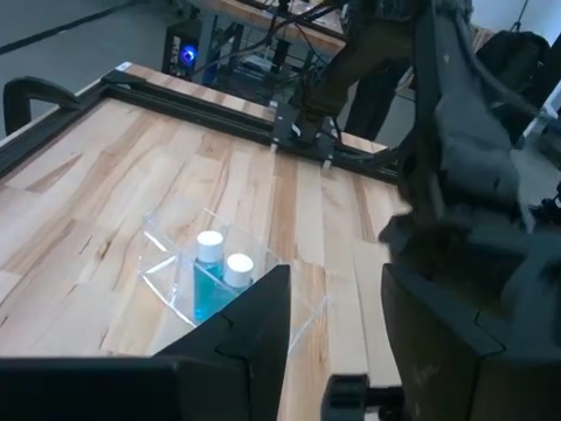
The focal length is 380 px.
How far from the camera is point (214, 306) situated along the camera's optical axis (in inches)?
14.35

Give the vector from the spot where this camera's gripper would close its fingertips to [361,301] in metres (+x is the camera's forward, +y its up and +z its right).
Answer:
(0.364, -0.094, 0.085)

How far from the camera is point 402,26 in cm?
38.8

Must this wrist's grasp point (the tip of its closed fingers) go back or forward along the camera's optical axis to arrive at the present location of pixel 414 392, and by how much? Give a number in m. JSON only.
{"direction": "back", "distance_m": 0.027}

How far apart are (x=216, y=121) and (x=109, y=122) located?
18.3cm

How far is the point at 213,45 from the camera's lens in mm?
2070

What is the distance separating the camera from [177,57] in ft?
7.911

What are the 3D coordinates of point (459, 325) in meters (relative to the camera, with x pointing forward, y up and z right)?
(0.066, -0.021, 0.032)

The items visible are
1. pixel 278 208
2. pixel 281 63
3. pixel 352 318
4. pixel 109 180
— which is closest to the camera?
pixel 352 318

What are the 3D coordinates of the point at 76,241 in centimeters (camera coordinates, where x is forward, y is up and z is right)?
(42.0, -3.3, -21.8)

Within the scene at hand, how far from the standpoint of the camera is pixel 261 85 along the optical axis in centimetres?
276.6

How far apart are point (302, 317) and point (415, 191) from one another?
0.238 m

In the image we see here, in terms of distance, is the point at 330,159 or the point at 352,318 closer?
the point at 352,318

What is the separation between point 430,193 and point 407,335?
0.542ft

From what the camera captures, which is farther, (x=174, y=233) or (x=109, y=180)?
(x=109, y=180)

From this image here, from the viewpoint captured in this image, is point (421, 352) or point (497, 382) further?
point (421, 352)

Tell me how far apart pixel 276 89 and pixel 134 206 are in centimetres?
249.8

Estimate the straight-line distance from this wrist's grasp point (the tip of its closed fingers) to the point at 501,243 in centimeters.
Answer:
12.5

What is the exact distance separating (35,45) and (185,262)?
304.3cm

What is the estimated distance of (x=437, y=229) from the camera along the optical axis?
0.722ft

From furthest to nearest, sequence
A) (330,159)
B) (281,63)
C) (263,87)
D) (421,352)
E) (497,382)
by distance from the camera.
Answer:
(281,63)
(263,87)
(330,159)
(421,352)
(497,382)

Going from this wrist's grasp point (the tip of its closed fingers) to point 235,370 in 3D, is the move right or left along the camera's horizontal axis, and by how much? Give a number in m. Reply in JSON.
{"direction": "left", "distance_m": 0.024}

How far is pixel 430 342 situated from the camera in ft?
0.239

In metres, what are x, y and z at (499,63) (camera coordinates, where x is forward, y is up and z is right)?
(2.771, 1.120, 1.672)

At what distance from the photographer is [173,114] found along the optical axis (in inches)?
28.03

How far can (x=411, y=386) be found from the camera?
82 mm

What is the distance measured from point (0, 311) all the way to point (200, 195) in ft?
0.880
